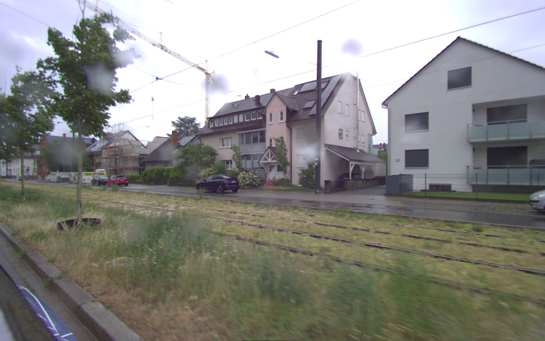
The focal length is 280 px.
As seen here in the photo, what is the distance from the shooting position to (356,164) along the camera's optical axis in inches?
1038

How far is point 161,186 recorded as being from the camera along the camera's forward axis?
39.2m

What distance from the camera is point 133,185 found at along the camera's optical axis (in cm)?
4227

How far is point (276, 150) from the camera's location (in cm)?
2993

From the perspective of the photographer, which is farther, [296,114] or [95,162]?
[95,162]

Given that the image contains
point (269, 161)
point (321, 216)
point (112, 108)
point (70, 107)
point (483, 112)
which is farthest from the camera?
point (269, 161)

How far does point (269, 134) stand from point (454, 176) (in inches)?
679

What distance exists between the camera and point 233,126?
35613 millimetres

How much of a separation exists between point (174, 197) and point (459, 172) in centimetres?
2008

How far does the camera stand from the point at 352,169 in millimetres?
25677

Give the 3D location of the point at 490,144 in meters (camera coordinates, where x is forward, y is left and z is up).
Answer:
(19.14, -15.05, 1.63)

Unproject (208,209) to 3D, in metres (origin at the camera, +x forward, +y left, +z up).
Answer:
(12.85, 2.70, -1.77)

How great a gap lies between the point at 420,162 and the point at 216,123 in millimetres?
25874

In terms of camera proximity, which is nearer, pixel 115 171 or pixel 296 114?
pixel 296 114

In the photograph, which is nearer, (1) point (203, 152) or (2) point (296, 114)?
(2) point (296, 114)

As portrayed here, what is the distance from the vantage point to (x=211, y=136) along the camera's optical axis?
125 feet

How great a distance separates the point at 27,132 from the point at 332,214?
12.6m

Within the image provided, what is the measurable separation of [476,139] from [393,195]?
7.15 metres

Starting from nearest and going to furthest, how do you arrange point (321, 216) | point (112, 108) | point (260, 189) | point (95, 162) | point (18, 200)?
1. point (112, 108)
2. point (321, 216)
3. point (18, 200)
4. point (260, 189)
5. point (95, 162)

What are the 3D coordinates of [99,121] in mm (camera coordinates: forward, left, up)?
(7033, 4190, 1153)

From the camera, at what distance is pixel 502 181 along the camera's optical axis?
723 inches

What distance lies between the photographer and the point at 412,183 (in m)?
22.4

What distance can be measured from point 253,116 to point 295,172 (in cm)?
1066
